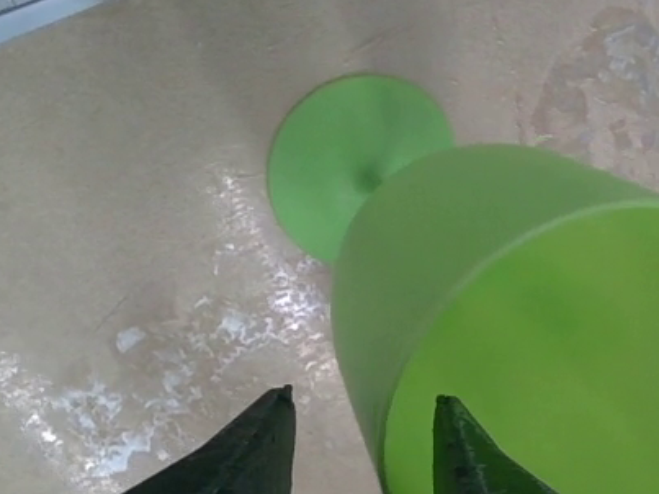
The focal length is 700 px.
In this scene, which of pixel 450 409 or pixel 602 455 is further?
pixel 602 455

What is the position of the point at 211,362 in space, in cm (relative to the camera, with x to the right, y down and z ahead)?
(-4.6, 4.7, 28.6)

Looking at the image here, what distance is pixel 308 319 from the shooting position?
0.950ft

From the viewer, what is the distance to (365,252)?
15.1 centimetres

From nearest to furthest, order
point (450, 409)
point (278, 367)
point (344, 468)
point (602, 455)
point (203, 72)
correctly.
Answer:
1. point (450, 409)
2. point (602, 455)
3. point (203, 72)
4. point (278, 367)
5. point (344, 468)

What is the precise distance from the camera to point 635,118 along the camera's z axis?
0.292 metres

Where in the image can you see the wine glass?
(550, 352)

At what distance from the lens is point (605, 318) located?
0.163m

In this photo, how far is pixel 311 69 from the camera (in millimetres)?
257

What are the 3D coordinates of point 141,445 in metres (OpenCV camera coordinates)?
(-0.076, 0.082, 0.292)

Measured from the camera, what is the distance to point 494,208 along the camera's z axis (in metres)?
0.114

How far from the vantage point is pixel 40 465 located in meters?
0.284

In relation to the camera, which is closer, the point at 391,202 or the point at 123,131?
the point at 391,202

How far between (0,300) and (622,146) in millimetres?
253

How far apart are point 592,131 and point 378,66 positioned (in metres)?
0.098

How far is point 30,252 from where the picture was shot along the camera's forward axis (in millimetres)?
257

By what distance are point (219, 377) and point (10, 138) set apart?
0.380ft
